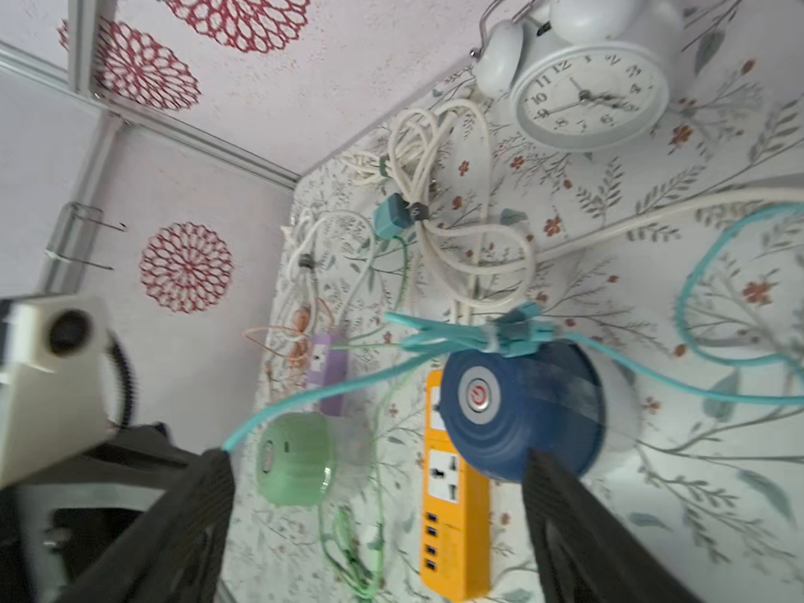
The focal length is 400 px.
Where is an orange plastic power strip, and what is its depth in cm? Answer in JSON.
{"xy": [455, 490], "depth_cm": 32.9}
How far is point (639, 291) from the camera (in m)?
0.28
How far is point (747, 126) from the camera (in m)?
0.26
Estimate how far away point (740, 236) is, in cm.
24.7
